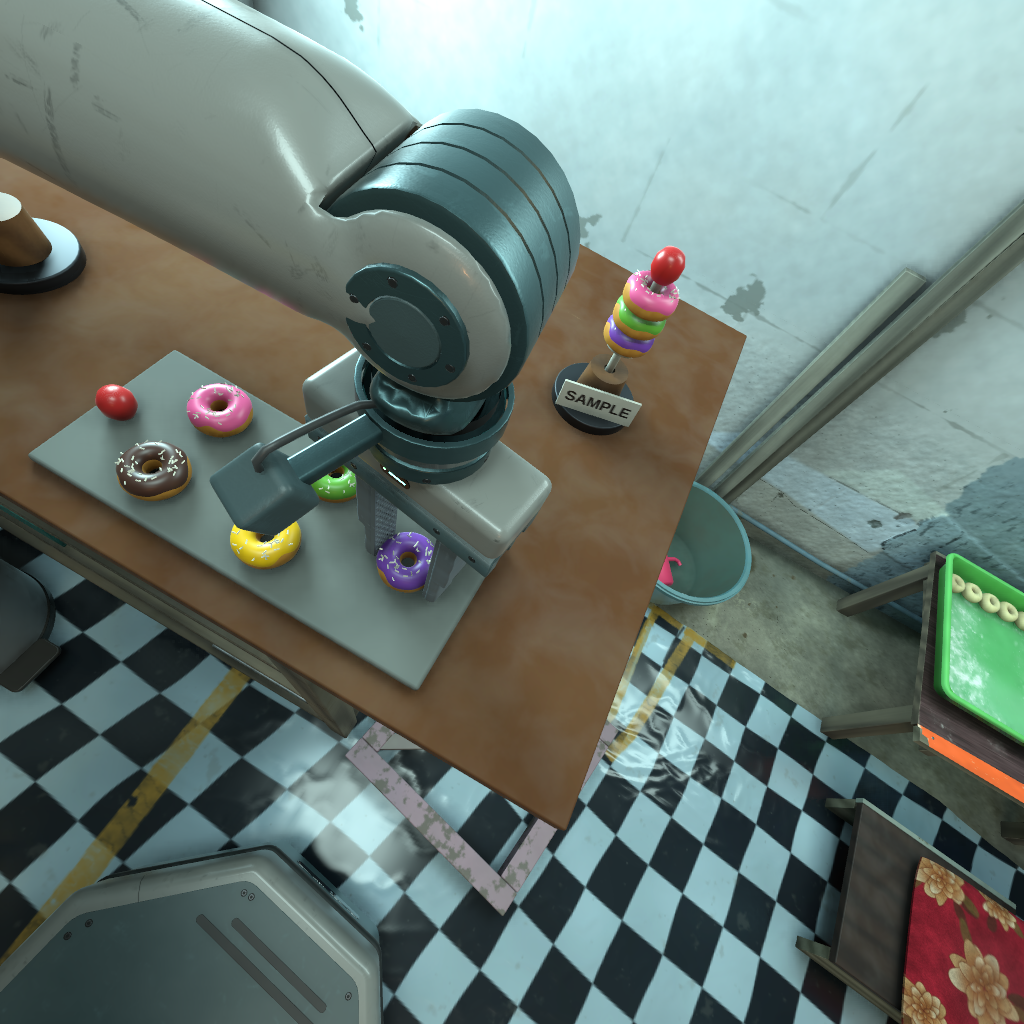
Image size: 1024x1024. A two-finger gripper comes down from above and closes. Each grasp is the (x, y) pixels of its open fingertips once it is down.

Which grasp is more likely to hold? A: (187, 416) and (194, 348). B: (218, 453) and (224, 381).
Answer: B

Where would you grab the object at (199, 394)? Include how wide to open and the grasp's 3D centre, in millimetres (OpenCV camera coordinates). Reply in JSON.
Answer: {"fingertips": [[177, 427], [265, 405]], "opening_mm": 68, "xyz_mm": [-241, -80, 418]}

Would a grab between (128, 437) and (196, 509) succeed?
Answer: Yes

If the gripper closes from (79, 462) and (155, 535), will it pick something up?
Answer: No

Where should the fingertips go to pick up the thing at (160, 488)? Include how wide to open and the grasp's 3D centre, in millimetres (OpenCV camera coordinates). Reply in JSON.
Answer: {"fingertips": [[109, 499], [203, 456]], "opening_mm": 68, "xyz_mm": [-269, -27, 382]}

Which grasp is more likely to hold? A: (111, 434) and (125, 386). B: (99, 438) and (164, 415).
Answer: A

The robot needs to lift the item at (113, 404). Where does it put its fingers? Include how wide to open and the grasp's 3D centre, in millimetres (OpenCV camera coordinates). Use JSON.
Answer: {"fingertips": [[88, 421], [152, 398]], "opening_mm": 47, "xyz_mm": [-310, -81, 399]}

